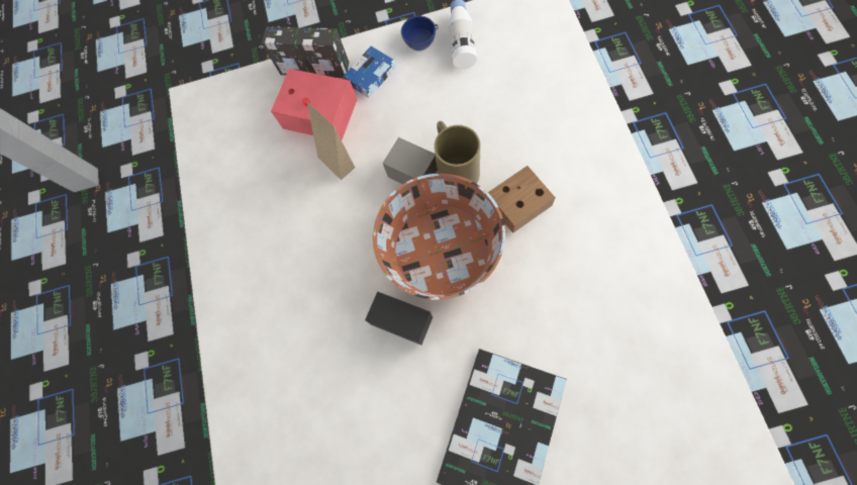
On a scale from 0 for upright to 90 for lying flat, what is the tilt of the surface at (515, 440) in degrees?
90 degrees
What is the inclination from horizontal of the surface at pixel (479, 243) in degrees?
0 degrees
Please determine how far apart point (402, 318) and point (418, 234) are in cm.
16 cm
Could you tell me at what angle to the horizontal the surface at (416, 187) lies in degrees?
76 degrees
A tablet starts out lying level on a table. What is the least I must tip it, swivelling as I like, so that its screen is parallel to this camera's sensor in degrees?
19 degrees
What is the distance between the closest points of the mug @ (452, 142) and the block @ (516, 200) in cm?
3 cm
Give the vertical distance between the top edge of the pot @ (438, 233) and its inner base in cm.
8 cm
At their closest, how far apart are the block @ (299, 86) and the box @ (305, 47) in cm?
3 cm
